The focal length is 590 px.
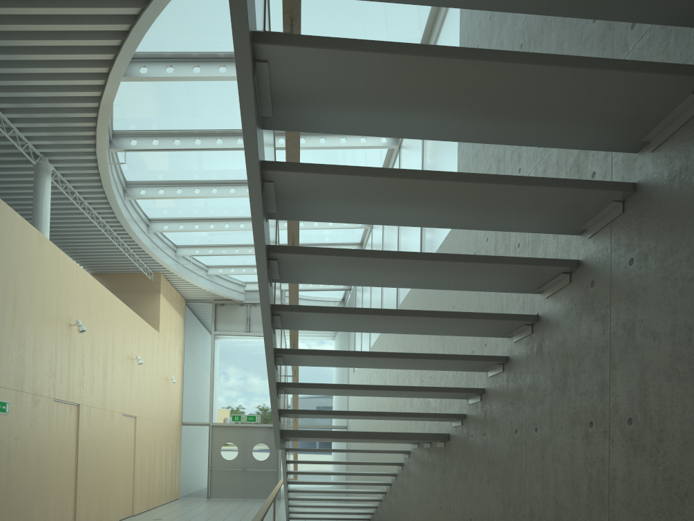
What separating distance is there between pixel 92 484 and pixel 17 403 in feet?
9.30

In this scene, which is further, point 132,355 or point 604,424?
point 132,355

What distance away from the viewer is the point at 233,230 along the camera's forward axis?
41.2ft

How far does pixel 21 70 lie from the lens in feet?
22.6

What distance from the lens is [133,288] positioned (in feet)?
46.6

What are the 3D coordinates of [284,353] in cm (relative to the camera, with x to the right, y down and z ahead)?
(-40, 57, 371)

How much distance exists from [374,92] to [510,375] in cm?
215

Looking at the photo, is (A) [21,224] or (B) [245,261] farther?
(B) [245,261]

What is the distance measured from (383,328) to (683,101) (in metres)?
1.92

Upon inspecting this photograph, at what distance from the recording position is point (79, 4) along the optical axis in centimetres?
613

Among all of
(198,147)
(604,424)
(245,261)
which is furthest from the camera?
(245,261)

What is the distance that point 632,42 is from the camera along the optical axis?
2809mm

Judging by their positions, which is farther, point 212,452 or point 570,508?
point 212,452

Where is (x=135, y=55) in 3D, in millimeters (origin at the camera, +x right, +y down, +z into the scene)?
(-2391, -2210, 7623)

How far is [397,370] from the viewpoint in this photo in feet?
26.7

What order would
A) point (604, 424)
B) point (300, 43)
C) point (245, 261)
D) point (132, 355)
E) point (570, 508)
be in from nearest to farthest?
point (300, 43), point (604, 424), point (570, 508), point (132, 355), point (245, 261)

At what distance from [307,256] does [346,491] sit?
21.1ft

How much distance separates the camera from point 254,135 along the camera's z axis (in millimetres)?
2268

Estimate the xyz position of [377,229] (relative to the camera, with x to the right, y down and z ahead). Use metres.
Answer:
(0.58, -0.54, 11.82)

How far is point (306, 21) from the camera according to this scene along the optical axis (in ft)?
23.9

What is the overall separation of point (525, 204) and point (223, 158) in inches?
316

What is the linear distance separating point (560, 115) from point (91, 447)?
8.94 m

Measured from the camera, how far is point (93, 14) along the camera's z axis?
20.4ft
